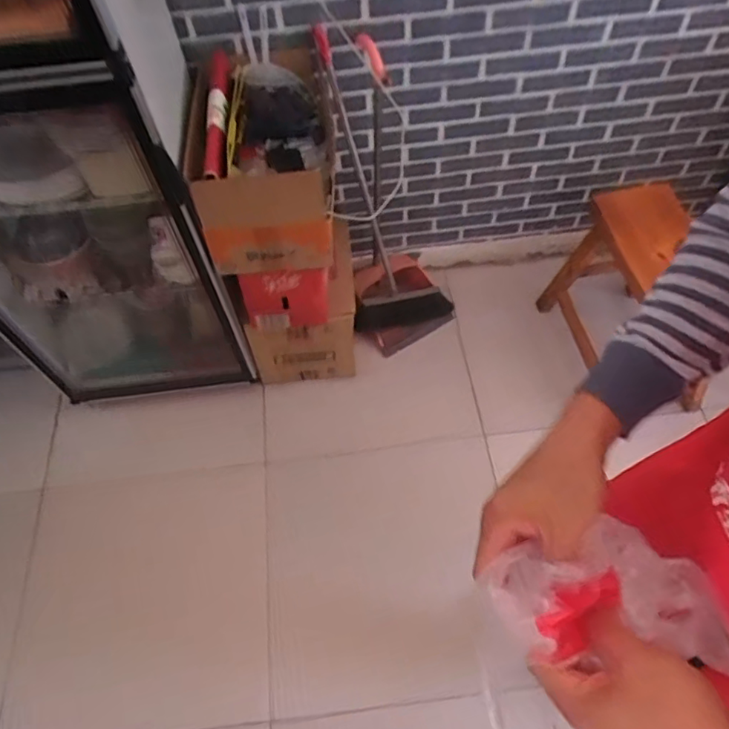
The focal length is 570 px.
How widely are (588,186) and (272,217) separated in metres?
1.092

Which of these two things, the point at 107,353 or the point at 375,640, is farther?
the point at 107,353

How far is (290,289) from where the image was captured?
131.7cm

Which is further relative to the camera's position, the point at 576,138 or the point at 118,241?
the point at 576,138

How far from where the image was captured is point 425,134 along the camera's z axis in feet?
5.003

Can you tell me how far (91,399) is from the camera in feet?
5.281

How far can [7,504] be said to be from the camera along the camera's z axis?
1.561 meters

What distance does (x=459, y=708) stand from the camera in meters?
1.273

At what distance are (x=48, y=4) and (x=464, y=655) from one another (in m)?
1.441

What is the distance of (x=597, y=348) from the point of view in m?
1.789

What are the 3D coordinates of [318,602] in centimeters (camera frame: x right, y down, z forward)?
(-11.4, 58.4, 140.2)

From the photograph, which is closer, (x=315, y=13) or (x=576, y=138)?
(x=315, y=13)

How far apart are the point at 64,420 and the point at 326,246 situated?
970mm

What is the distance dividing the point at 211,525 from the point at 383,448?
499mm

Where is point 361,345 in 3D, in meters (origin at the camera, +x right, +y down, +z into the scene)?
(-0.008, -0.056, 1.688)

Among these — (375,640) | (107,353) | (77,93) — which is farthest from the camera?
(107,353)

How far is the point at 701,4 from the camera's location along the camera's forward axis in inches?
52.25

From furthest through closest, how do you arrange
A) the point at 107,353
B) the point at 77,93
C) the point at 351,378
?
the point at 351,378
the point at 107,353
the point at 77,93

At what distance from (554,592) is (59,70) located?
93.1cm

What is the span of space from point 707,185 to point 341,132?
3.876 ft

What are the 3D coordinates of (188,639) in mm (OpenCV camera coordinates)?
(-419, 657, 1365)

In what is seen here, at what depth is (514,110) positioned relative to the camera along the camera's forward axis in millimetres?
1503

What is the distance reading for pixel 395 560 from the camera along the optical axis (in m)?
1.454
